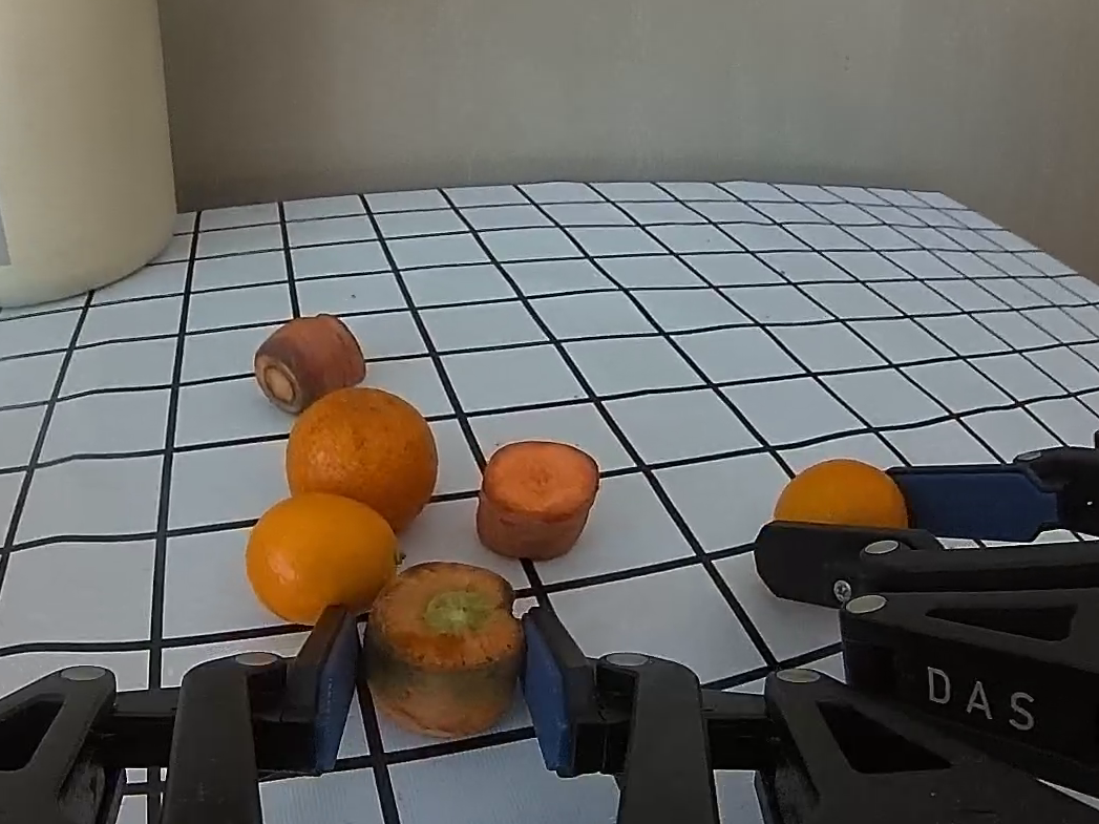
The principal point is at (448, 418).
Camera-frame coordinates of the carrot stub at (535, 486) (x right, y up, z backward), in millimeters? -> 24, -12, -190
What translation vector, in millimeters, points from the camera to the cream thermos jug? Axes: x right, y up, z backward. -> -170, 173, -260
